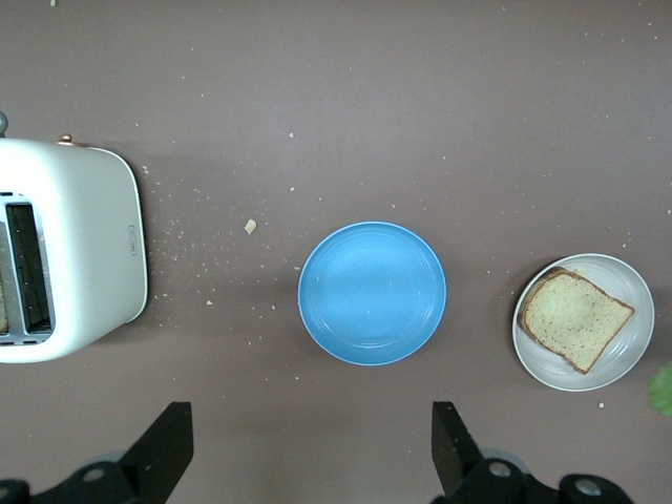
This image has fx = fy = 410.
Question: If I nudge the toaster horizontally to increase its separation from the gripper, does it move left or right?
Answer: left

Question: Which vertical line of a 3x3 composition grid lies farther from the toaster: right or left?
Answer: right

